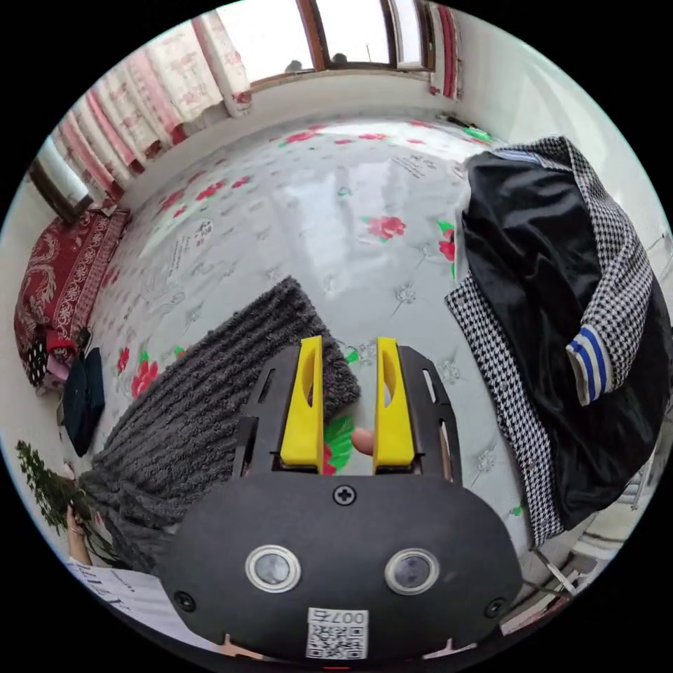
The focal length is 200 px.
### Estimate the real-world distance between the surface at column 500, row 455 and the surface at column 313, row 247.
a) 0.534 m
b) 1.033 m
a) 0.534 m

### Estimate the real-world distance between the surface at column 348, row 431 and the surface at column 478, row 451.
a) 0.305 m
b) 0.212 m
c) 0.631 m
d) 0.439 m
b) 0.212 m

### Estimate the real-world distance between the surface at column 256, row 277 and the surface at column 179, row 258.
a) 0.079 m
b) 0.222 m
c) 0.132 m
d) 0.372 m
d) 0.372 m

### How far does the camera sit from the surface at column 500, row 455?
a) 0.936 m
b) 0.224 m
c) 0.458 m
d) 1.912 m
b) 0.224 m

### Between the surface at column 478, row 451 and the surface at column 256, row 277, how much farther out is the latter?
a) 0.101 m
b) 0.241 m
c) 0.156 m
c) 0.156 m

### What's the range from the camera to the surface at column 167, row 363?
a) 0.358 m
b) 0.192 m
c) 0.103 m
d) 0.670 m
a) 0.358 m

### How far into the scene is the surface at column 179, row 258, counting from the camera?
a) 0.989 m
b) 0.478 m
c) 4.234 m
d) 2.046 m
b) 0.478 m

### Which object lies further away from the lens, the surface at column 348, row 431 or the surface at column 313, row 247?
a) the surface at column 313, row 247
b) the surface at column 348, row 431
a) the surface at column 313, row 247

